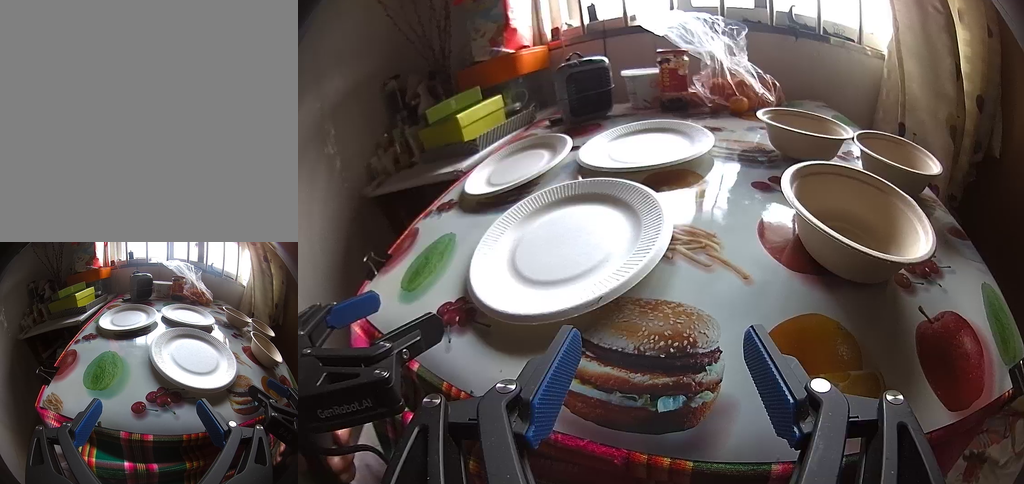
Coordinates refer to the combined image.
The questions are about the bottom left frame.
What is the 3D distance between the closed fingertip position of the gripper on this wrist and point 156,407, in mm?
24

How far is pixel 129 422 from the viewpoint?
0.429 ft

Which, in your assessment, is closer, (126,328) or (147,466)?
(147,466)

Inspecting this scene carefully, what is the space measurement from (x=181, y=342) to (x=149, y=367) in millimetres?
97

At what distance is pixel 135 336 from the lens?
25.7 centimetres

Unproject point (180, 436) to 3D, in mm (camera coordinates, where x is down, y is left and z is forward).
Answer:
(84, -38, 118)

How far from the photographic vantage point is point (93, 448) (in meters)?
0.110

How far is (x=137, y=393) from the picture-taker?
15.9 centimetres

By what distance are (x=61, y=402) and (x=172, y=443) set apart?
17.9cm

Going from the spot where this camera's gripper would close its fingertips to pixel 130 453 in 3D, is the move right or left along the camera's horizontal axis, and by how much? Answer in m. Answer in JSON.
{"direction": "left", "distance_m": 0.022}

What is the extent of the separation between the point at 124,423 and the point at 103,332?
9.25 inches

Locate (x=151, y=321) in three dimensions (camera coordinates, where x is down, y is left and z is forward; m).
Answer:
(-0.116, -0.008, 0.276)

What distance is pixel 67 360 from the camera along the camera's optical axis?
0.209m

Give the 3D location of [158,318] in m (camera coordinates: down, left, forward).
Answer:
(-0.150, -0.030, 0.325)

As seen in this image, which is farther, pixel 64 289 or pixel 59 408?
pixel 64 289

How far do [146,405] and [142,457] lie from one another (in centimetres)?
7.3

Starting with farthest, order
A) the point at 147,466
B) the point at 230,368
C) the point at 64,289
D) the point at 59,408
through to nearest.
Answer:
1. the point at 64,289
2. the point at 230,368
3. the point at 59,408
4. the point at 147,466

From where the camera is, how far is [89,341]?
0.250 meters

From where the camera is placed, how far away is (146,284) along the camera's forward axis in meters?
0.411

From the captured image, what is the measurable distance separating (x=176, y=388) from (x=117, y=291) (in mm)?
824

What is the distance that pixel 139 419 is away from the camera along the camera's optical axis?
0.133m

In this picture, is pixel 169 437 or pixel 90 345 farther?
pixel 90 345

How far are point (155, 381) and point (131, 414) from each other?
0.203 feet

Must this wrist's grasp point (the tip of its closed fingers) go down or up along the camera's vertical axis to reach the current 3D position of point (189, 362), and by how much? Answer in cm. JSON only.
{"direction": "up", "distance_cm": 4.4}

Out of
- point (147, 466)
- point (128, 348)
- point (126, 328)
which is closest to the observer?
point (147, 466)

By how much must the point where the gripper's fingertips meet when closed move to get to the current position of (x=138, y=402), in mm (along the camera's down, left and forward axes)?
(13, 13, 18)

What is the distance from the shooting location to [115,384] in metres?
0.169
